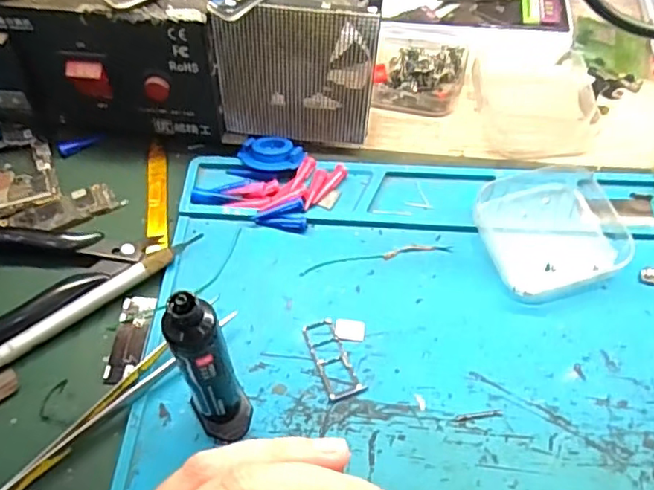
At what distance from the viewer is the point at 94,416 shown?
246 mm

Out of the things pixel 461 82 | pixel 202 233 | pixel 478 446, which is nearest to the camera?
pixel 478 446

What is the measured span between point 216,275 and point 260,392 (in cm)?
6.5

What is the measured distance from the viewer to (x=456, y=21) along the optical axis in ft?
1.352

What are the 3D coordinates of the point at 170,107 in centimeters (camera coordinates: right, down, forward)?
(-8.3, -7.3, 31.5)

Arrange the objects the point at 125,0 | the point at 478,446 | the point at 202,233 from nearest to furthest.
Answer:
1. the point at 478,446
2. the point at 125,0
3. the point at 202,233

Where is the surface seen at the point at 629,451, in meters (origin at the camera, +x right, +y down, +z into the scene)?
(0.124, 0.085, 0.245)

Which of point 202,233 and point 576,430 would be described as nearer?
point 576,430

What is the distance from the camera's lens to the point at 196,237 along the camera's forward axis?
0.303 meters

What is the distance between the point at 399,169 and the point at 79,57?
0.173 metres

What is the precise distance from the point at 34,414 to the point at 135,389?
0.153 feet

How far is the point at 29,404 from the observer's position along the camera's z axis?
256mm

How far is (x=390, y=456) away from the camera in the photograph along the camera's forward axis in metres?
0.244

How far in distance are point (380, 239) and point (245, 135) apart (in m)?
0.100

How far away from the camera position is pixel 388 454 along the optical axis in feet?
0.801

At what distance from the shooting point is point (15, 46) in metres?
0.291

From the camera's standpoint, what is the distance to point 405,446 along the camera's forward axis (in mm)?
246

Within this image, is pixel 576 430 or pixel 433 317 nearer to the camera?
pixel 576 430

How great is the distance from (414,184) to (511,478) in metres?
0.157

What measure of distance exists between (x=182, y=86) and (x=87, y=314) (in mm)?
125

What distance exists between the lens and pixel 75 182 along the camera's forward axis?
325 mm

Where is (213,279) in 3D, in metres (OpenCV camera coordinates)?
(-0.056, 0.017, 0.289)

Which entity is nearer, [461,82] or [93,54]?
[93,54]
